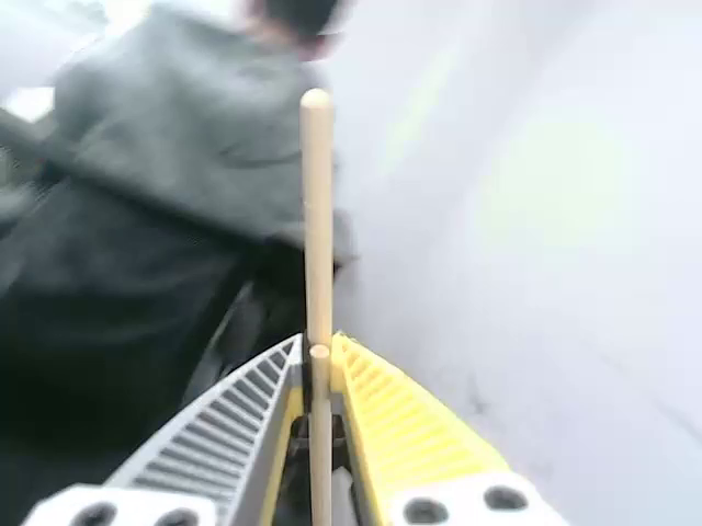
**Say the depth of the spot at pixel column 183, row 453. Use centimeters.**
8.8 centimeters

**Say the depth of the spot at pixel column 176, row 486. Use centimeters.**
8.1 centimeters

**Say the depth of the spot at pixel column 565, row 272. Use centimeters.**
85.1 centimeters

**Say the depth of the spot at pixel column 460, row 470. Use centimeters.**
8.5 centimeters

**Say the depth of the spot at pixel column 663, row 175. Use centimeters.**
73.1 centimeters

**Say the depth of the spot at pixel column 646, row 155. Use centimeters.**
76.2 centimeters

